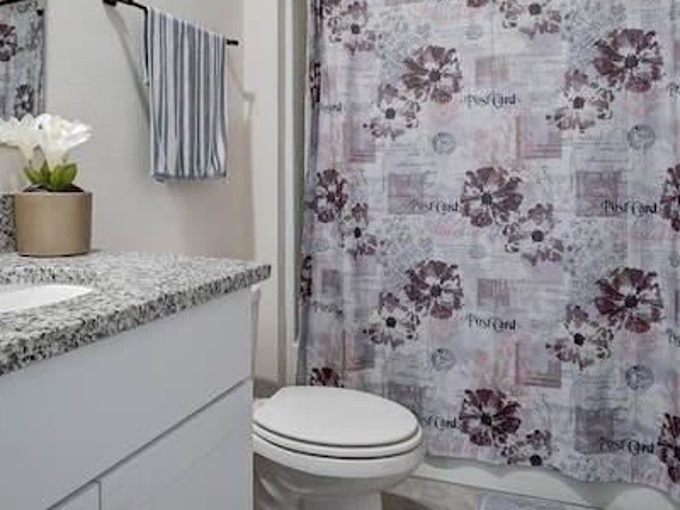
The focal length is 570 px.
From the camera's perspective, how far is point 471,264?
2.05 m

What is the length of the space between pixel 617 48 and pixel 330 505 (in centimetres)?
163

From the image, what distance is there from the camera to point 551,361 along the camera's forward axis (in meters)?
2.02

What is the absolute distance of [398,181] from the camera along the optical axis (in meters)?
2.09

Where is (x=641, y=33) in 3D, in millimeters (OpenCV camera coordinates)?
(940, -701, 1830)

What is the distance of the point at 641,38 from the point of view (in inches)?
72.1

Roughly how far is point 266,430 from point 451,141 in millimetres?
1139

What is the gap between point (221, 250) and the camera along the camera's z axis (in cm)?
202

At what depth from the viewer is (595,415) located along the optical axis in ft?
6.56

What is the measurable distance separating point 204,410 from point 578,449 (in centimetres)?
149

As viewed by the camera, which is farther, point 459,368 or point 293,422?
point 459,368

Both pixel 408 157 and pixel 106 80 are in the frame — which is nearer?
pixel 106 80

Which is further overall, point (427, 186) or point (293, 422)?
point (427, 186)

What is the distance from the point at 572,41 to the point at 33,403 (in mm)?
1882

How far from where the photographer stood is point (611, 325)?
77.2 inches

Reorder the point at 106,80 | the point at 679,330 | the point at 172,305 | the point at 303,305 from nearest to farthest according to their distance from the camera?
the point at 172,305, the point at 106,80, the point at 679,330, the point at 303,305

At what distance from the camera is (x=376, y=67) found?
2.07m

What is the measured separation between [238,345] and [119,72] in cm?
86

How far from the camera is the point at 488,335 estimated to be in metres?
2.06

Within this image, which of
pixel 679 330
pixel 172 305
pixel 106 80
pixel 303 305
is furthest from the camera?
pixel 303 305

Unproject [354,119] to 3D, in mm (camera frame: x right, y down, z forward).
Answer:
(50, -510, 2122)

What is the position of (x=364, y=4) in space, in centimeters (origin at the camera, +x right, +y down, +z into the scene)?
(9, -93, 206)

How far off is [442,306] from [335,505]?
78cm
